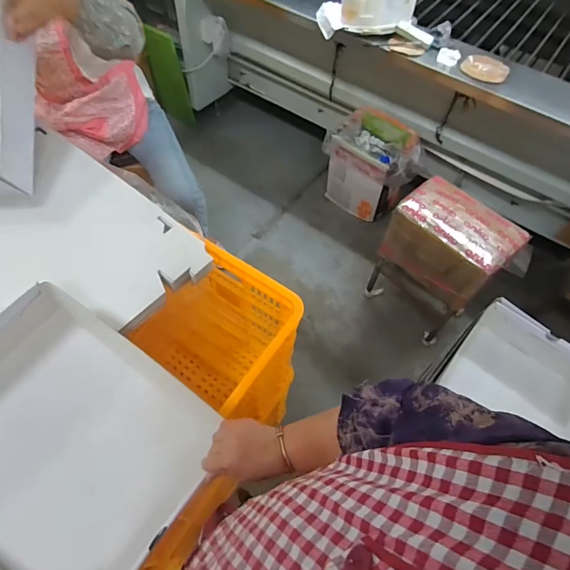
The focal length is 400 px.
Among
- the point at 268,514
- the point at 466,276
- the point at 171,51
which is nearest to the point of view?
the point at 268,514

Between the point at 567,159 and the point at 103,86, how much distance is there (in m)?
1.587

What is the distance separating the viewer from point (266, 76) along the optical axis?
2.031m

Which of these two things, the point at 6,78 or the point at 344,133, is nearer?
the point at 6,78

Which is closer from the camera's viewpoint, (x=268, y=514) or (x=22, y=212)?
(x=268, y=514)

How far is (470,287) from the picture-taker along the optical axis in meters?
1.227

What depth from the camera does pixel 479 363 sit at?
1128 millimetres

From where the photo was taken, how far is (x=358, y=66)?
1666 millimetres

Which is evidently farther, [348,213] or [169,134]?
[348,213]

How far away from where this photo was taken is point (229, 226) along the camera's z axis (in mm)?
1863

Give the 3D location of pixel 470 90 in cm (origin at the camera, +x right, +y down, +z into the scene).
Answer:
(65.7, -69.0, 141.2)

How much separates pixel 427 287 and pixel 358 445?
1.060m

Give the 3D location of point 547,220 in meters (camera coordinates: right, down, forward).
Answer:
(1.048, -0.257, 1.588)

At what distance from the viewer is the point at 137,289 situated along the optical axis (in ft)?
2.406

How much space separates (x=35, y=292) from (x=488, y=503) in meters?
0.607

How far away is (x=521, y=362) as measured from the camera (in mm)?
1074

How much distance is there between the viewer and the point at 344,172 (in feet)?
5.987

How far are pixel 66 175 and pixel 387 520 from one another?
0.907 metres

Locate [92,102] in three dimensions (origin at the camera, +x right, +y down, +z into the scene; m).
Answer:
(-0.604, -0.573, 1.248)

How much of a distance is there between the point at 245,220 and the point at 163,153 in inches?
24.63

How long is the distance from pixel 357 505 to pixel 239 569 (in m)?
0.111

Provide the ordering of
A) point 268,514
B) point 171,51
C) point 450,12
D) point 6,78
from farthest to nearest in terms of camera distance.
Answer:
point 171,51 > point 450,12 > point 6,78 > point 268,514

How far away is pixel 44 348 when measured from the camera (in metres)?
0.641
